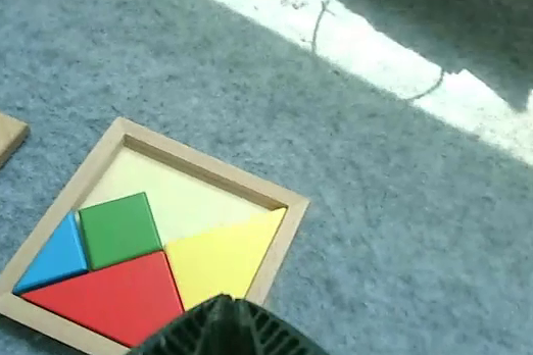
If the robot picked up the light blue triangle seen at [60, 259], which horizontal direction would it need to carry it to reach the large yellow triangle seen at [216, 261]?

Right

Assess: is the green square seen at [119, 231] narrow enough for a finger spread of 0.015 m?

No

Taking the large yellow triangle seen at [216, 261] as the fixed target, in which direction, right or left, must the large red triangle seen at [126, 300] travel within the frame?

Right

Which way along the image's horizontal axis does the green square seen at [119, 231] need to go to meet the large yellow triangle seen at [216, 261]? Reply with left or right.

Right

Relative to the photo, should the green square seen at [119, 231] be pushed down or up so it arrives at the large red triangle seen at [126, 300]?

Down

